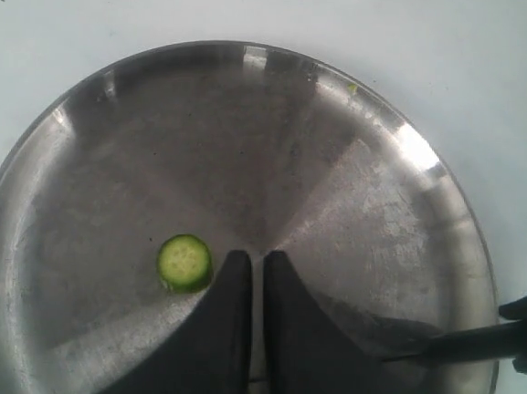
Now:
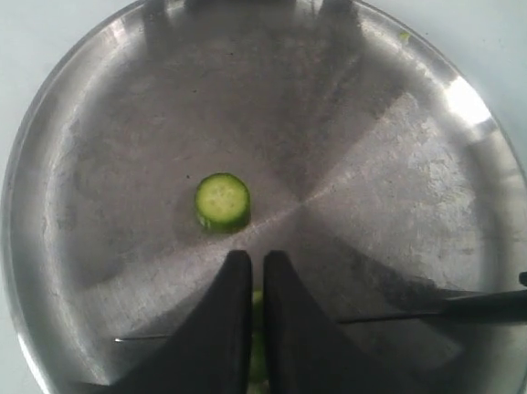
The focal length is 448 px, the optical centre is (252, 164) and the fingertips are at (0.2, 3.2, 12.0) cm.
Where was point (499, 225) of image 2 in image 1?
[452, 262]
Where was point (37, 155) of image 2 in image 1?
[0, 233]
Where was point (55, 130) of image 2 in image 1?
[17, 206]
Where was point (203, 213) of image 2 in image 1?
[165, 277]
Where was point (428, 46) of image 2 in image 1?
[375, 96]
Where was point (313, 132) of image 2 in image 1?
[272, 185]
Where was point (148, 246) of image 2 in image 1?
[113, 313]
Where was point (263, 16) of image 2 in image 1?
[218, 77]
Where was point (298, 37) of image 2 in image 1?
[253, 94]
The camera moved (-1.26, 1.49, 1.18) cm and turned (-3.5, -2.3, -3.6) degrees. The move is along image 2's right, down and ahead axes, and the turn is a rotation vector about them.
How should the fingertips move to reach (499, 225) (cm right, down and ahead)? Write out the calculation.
Same point in image 1: (452, 262)
Lens distortion: small
With the camera's turn undone = (452, 262) rotated by (3.5, 2.3, 3.6) degrees = (466, 248)
Parallax in x = 466 - 499 = -33 px
Pixels from centre = 466 - 252 = 214 px
Depth = (focal length · move right - pixels from centre · move ahead) / parallax = (448 · (-1.26) - 214 · 1.18) / (-33) = (-564.48 - 252.52) / (-33) = -817 / (-33) = 24.8 cm
Right of the camera ≈ 13.5 cm
Down from the camera ≈ 3.4 cm
From the fingertips = (right, down, depth) - fingertips = (13.5, 3.4, 24.8) - (0.2, 3.2, 12.0) = (13.3, 0.2, 12.8) cm
If I closed now, would that point be between the fingertips? no
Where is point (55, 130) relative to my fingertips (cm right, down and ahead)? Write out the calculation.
Same point in image 1: (17, 206)
Lens distortion: small
With the camera's turn undone = (17, 206) rotated by (3.5, 2.3, 3.6) degrees = (39, 164)
Parallax in y = 164 - 130 = 34 px
Pixels from centre = 164 - 164 = 0 px
Depth = (focal length · move down - pixels from centre · move ahead) / parallax = (448 · 1.49 - 0 · 1.18) / 34 = (667.52 - 0) / 34 = 667.52 / 34 = 19.6 cm
Right of the camera = (x - centre x) · depth / focal length = (55 - 252) · 19.6 / 448 = -8.6 cm
Down from the camera = (y - centre y) · depth / focal length = (130 - 164) · 19.6 / 448 = -1.5 cm
From the fingertips = (right, down, depth) - fingertips = (-8.6, -1.5, 19.6) - (0.2, 3.2, 12.0) = (-8.8, -4.7, 7.6) cm
If I closed now, would that point be between the fingertips? no
